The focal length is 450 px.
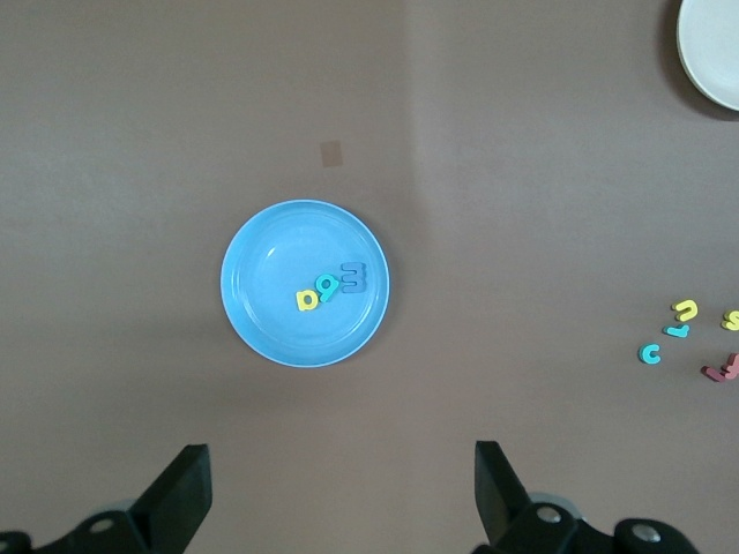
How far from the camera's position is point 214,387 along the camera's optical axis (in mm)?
562

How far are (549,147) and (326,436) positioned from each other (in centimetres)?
44.9

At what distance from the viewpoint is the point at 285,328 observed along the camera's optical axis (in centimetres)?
54.8

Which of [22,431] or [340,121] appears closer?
[340,121]

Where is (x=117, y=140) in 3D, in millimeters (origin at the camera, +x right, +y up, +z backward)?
(-307, 170, -532)

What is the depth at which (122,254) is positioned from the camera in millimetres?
546

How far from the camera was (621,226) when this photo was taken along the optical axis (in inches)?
21.23

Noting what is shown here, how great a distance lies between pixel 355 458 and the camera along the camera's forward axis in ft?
1.869

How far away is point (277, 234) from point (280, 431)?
24.8 cm

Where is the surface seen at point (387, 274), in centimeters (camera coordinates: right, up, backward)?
(1.7, 0.9, -52.1)

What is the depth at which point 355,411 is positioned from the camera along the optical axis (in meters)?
0.563

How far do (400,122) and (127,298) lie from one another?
1.300 ft

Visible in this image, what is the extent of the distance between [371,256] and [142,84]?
0.339 metres

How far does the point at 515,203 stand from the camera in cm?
53.7

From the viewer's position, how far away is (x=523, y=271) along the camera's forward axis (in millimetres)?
545
